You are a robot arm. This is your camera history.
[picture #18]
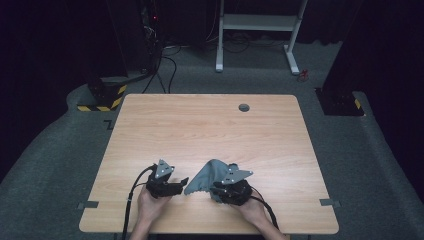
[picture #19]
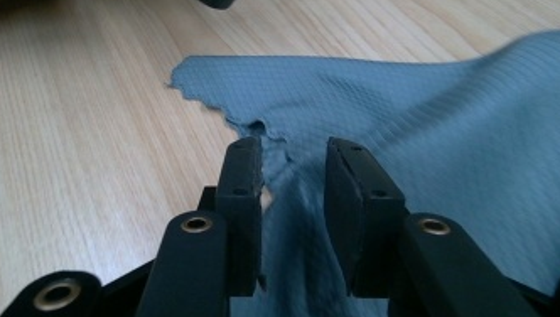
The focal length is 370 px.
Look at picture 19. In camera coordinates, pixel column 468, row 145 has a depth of 13.0 centimetres.
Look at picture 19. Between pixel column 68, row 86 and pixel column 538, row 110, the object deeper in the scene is pixel column 68, row 86.
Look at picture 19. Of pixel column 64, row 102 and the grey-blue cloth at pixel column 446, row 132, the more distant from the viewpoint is pixel column 64, row 102.
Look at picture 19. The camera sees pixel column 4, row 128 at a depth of 15.8 centimetres.
